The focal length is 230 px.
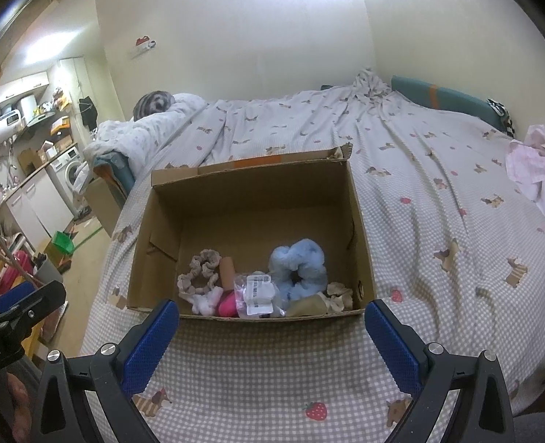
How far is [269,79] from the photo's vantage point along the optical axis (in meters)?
1.46

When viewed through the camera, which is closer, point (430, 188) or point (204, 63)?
point (430, 188)

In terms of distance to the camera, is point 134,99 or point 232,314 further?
point 134,99

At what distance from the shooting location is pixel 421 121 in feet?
2.64

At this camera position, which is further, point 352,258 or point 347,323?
point 352,258

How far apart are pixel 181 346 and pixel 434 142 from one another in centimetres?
90.6

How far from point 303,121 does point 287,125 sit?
93mm

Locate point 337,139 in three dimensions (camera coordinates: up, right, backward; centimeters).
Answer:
(27.6, 21.3, -69.2)

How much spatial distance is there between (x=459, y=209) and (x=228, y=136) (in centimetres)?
86.6

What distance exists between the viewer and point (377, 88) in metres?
1.25

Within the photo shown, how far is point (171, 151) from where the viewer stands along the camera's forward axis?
0.72m

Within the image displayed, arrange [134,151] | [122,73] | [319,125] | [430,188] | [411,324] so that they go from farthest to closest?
[122,73], [319,125], [134,151], [430,188], [411,324]

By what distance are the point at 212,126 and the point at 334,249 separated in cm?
84.0

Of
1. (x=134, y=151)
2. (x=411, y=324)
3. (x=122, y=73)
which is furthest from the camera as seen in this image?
(x=122, y=73)

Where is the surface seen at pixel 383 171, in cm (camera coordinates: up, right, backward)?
(12.4, 26.5, -48.5)

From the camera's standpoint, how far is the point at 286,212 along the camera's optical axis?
36.2cm

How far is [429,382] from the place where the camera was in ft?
0.14

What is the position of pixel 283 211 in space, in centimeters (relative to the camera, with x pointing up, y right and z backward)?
(1.7, 1.7, -36.4)

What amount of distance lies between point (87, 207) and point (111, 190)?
2.36 meters

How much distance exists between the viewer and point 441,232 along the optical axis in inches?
11.91

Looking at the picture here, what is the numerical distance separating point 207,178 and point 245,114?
0.92 m

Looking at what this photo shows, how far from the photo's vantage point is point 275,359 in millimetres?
221

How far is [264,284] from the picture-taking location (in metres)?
0.26
